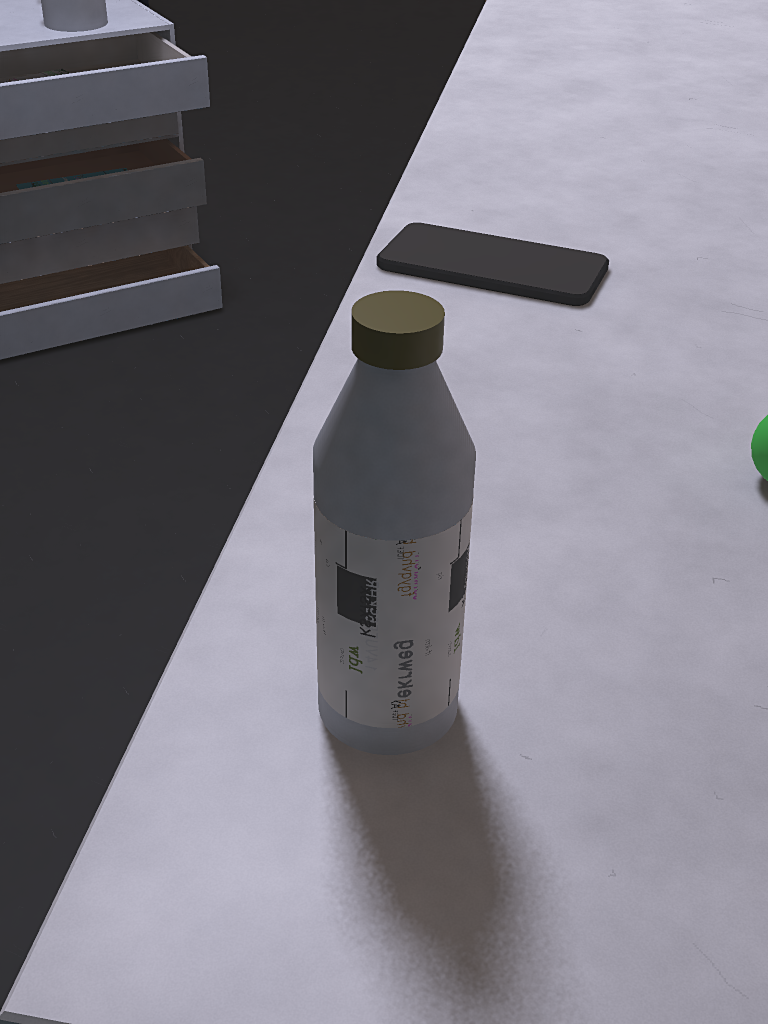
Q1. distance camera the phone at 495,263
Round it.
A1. 0.81 m

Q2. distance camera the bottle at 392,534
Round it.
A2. 0.41 m

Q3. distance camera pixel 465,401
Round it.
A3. 0.68 m

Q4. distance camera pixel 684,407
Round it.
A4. 0.68 m

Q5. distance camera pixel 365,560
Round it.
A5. 0.41 m

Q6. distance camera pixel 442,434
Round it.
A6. 0.40 m

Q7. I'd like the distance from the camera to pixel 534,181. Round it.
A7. 0.96 m

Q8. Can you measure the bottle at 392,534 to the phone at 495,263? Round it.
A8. 0.45 m

